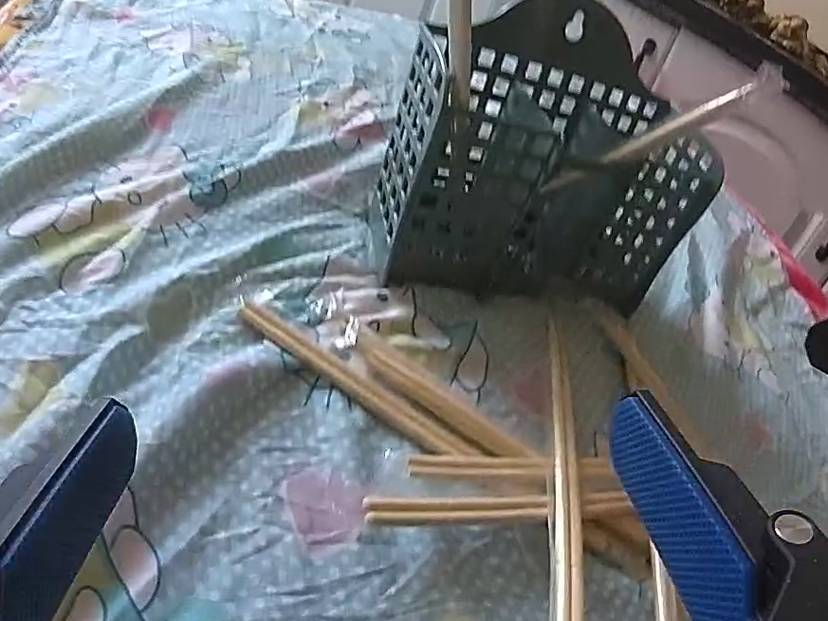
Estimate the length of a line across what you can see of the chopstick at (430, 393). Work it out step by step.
Actual span ~ 9.2 cm
Edges: (356, 341), (521, 457)
Span in pixels = sqrt((521 - 356)**2 + (457 - 341)**2) = 202 px
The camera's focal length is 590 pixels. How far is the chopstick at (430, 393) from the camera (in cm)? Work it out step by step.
Distance from the camera = focal length * actual span / span in pixels = 590 * 9.2 / 202 = 26.9 cm
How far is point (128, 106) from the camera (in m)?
0.361
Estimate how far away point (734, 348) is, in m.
0.354
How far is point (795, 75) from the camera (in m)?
0.605
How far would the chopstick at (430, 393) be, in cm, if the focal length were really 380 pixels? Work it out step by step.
Distance from the camera = focal length * actual span / span in pixels = 380 * 9.2 / 202 = 17.3 cm
